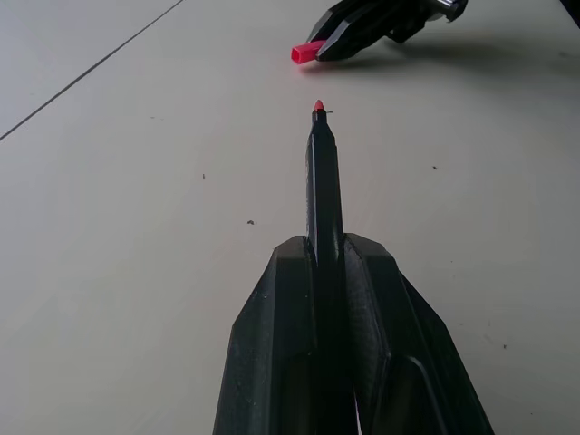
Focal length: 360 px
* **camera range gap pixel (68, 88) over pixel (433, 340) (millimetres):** 164
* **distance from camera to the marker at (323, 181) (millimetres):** 96
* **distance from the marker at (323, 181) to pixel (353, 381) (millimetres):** 49
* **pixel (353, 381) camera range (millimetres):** 71
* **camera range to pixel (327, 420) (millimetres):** 67
